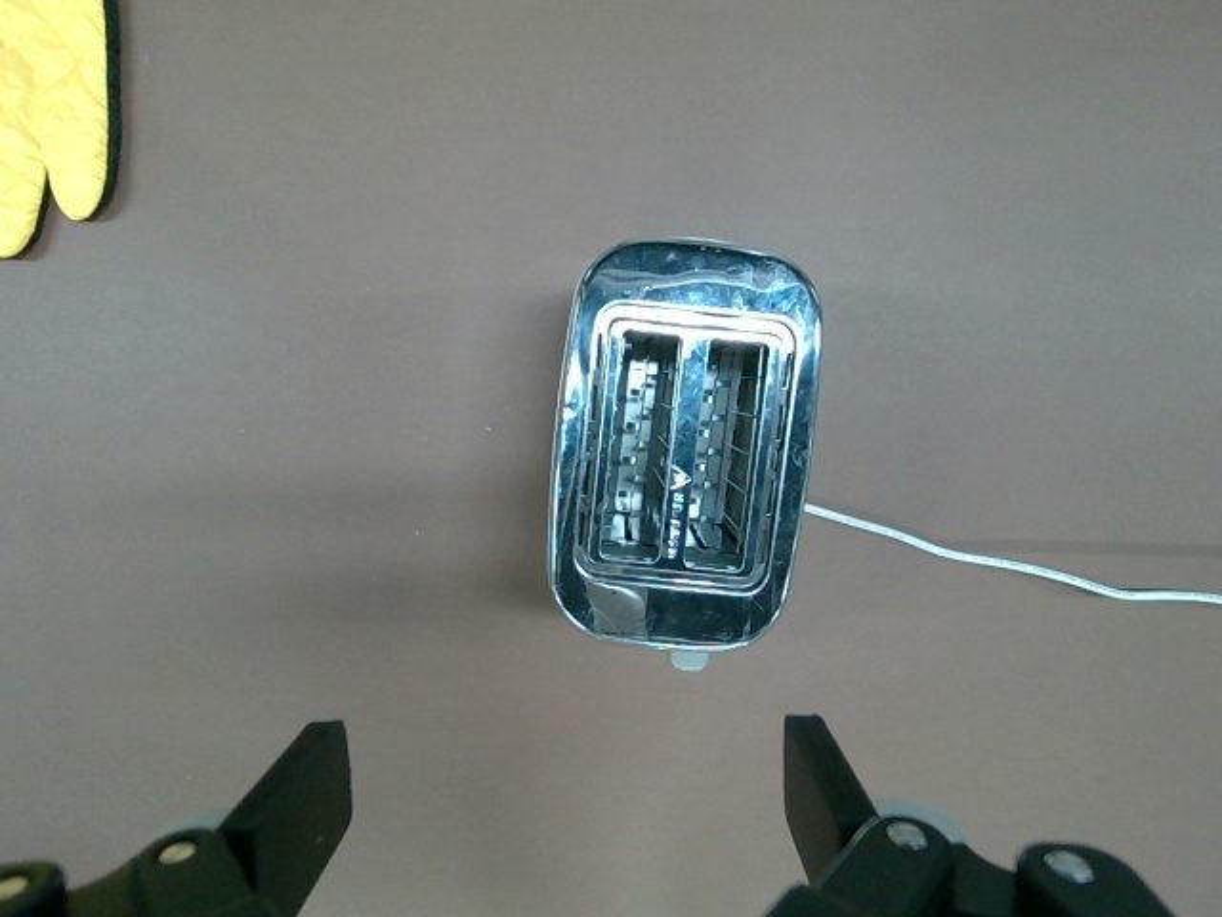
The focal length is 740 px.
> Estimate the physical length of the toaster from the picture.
about 0.248m
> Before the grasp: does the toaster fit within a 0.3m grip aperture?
yes
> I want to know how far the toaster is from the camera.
about 0.453m
